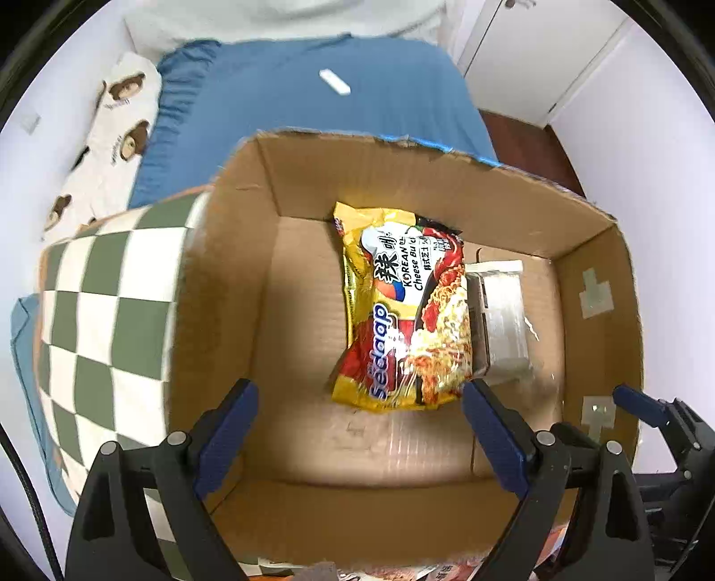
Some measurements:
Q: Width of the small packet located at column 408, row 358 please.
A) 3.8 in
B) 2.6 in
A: A)
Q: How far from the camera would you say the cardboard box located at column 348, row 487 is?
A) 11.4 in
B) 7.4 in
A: B)
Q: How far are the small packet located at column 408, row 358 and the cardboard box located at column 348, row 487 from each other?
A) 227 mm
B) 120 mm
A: B)
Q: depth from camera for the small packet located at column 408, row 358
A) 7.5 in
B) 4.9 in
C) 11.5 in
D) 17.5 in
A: A)
